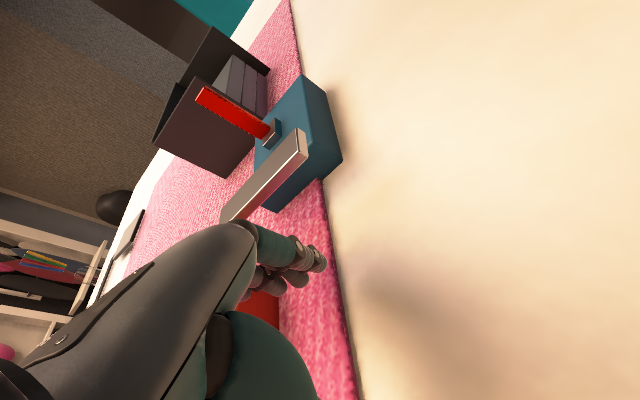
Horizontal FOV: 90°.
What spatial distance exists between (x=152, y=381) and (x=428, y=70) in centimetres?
28.2

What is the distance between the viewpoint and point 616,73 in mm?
161

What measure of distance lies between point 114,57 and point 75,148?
842mm

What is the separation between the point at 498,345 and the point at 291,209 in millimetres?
225

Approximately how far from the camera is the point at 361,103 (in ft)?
1.091

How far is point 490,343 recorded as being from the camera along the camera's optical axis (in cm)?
15.5

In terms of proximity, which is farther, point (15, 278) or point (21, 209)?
point (21, 209)

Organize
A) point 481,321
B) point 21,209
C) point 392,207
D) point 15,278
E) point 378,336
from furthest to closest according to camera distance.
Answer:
1. point 21,209
2. point 15,278
3. point 392,207
4. point 378,336
5. point 481,321

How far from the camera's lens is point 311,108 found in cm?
34.0

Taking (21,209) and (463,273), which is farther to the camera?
(21,209)

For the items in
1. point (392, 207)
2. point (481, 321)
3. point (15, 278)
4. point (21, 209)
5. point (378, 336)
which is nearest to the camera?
point (481, 321)

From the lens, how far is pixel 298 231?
310 millimetres

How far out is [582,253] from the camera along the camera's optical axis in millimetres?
142

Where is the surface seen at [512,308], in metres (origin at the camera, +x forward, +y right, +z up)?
(0.154, 0.091, -0.052)

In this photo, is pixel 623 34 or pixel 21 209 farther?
pixel 21 209

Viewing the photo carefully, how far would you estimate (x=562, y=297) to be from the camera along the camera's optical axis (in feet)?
0.462

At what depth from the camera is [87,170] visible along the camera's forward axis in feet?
9.107

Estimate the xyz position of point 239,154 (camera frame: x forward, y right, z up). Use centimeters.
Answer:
(51.8, -12.9, 7.3)

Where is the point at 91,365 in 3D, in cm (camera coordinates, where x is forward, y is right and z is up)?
(6.6, -4.7, -3.4)

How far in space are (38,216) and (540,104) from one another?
405.1 cm

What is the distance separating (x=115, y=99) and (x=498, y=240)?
2806 mm

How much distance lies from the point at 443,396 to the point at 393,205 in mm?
123

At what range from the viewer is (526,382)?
138 millimetres
